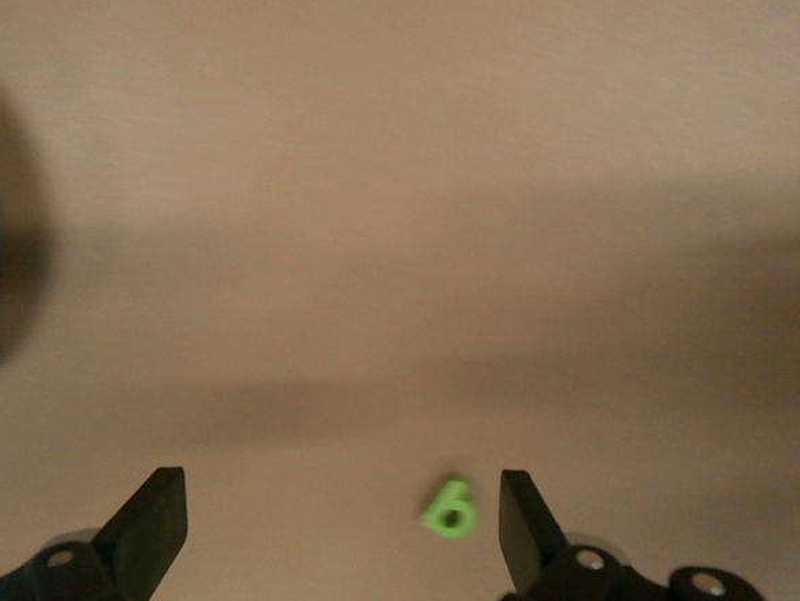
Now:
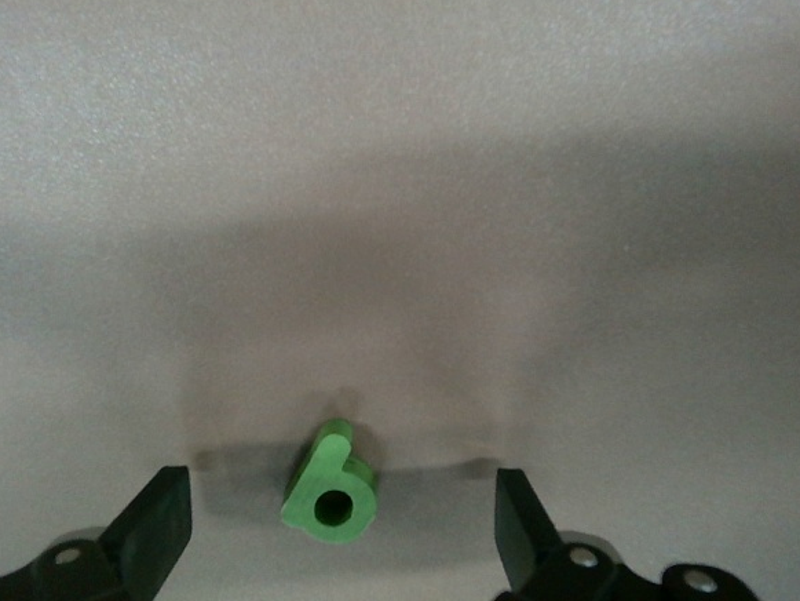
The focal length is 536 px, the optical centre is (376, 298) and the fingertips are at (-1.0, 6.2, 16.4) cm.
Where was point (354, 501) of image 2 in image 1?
[463, 515]
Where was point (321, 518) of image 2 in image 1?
[441, 524]
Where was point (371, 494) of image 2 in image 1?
[475, 512]
